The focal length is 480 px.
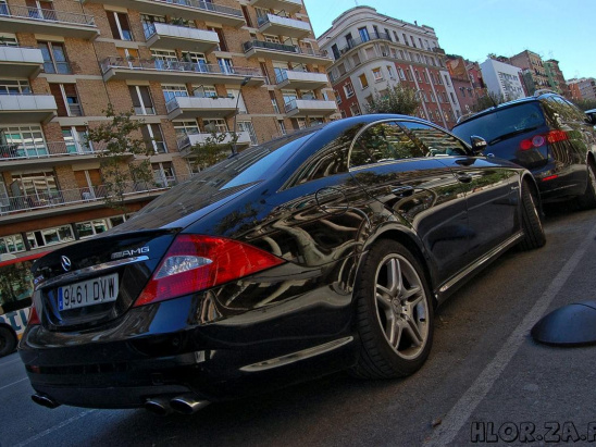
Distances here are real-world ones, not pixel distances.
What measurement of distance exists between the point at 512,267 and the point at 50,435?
4096mm

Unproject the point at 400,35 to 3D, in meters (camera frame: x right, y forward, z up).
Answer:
(14.57, 68.11, 26.73)

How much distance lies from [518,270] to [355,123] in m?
2.31

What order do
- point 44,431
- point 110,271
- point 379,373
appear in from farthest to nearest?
point 44,431 > point 379,373 > point 110,271

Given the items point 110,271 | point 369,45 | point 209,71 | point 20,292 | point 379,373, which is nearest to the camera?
point 110,271

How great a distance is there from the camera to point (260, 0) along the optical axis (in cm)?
4264

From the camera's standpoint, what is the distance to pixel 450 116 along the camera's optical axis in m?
74.0

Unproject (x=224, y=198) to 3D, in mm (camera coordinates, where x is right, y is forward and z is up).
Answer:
(-367, 2372, 125)

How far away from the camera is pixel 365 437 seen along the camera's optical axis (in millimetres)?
2107

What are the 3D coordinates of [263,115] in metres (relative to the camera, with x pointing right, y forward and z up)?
(-2.85, 39.44, 8.93)

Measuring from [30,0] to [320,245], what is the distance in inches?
1322

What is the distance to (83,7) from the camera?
30.5 metres

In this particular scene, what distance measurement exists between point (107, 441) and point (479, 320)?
98.7 inches

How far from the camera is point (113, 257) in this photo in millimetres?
2117

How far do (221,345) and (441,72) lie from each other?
262 ft

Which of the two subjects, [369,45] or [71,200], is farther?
[369,45]

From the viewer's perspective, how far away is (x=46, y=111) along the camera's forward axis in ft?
86.0

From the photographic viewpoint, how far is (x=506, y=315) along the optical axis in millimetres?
3304

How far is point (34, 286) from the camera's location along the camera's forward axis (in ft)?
8.33

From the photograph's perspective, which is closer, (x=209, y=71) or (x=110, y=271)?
(x=110, y=271)

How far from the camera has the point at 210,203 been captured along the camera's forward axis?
7.72ft

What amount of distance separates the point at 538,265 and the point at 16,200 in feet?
90.8

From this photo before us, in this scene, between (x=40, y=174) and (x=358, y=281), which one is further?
(x=40, y=174)
